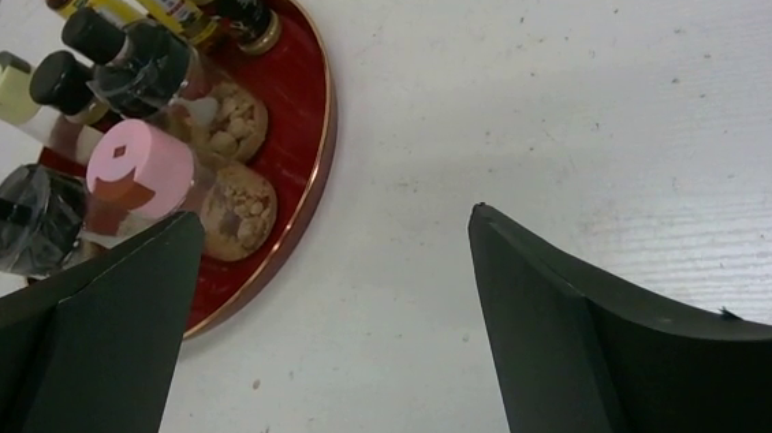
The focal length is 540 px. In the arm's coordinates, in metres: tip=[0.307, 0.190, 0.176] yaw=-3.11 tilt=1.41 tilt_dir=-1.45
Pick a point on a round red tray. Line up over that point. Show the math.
Round red tray: pixel (290, 77)
Spot straight below the gripper: (493, 322)
Error right in the image ≈ -0.121 m
Error up in the image ≈ 0.188 m
Image right, in the arm's axes = (cos(yaw), sin(yaw)) = (cos(-3.11), sin(-3.11)) = (-1.000, -0.032)
Image up, in the arm's axes = (-sin(yaw), cos(yaw)) = (0.032, -1.000)
Move = error right × image right + error up × image up = -0.121 × (-1.000, -0.032) + 0.188 × (0.032, -1.000) = (0.127, -0.184) m
Goal = tip + move = (0.307, 0.190) + (0.127, -0.184) = (0.434, 0.006) m
Distance to move = √(0.127² + (-0.184)²) = 0.224 m
Lined up before moving (within 0.02 m)? 0.224 ≥ 0.02, so no
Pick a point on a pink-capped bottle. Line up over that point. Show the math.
Pink-capped bottle: pixel (145, 172)
Spot straight below the gripper: (493, 322)
Error right in the image ≈ -0.137 m
Error up in the image ≈ 0.069 m
Image right, in the arm's axes = (cos(yaw), sin(yaw)) = (cos(-3.11), sin(-3.11)) = (-1.000, -0.032)
Image up, in the arm's axes = (-sin(yaw), cos(yaw)) = (0.032, -1.000)
Move = error right × image right + error up × image up = -0.137 × (-1.000, -0.032) + 0.069 × (0.032, -1.000) = (0.139, -0.065) m
Goal = tip + move = (0.307, 0.190) + (0.139, -0.065) = (0.446, 0.125) m
Distance to move = √(0.139² + (-0.065)²) = 0.153 m
Lined up before moving (within 0.02 m)? 0.153 ≥ 0.02, so no
